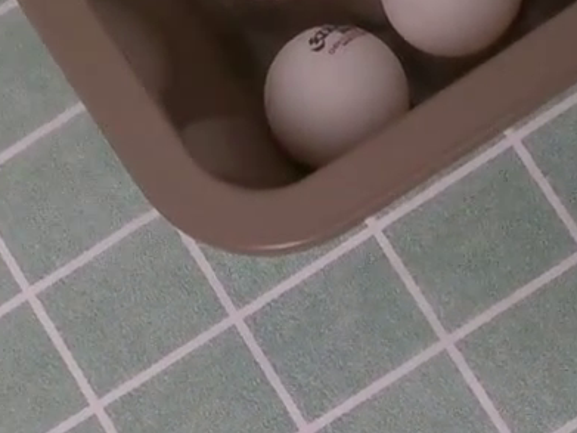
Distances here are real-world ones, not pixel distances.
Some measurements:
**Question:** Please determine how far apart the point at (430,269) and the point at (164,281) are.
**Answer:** 8 cm

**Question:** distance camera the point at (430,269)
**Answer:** 38 cm

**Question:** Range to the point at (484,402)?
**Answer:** 37 cm

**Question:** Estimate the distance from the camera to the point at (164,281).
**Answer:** 40 cm

